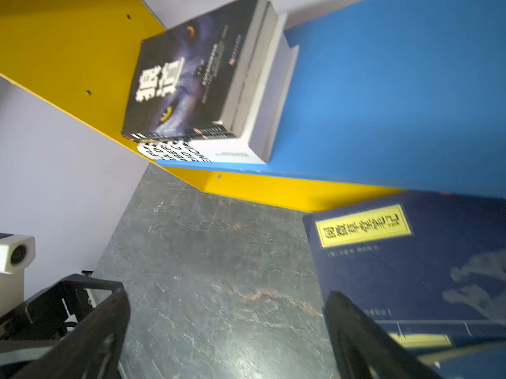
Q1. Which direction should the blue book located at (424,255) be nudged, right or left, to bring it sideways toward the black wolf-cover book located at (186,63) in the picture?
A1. Left

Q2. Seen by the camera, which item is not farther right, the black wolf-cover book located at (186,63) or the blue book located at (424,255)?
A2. The black wolf-cover book

